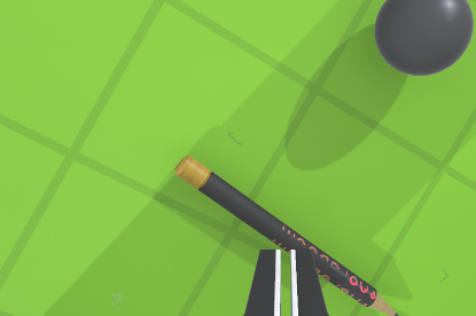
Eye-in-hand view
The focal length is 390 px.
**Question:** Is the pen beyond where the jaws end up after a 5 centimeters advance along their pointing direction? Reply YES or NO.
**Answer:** NO

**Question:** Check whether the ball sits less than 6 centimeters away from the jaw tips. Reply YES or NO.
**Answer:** NO

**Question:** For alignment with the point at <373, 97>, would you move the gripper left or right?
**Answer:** Right!

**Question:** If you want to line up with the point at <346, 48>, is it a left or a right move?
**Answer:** Pretty sure it's right.

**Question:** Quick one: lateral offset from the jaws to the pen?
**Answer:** 0.2 centimeters left, roughly.

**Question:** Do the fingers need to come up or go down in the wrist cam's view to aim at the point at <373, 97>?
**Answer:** Up, toward the point at <373, 97>.

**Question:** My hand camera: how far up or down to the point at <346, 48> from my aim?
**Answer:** The point at <346, 48> is 5.9 centimeters up.

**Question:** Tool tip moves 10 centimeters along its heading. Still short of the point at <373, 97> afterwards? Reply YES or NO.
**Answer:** NO

